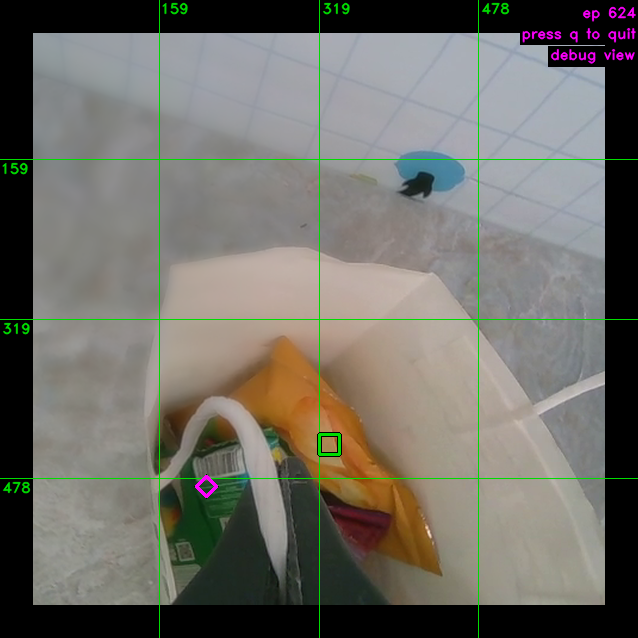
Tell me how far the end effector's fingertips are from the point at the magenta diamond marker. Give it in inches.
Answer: Approximately 7.9 inches
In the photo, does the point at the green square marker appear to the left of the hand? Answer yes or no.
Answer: No
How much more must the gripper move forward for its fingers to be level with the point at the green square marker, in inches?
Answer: Approximately 5.1 inches
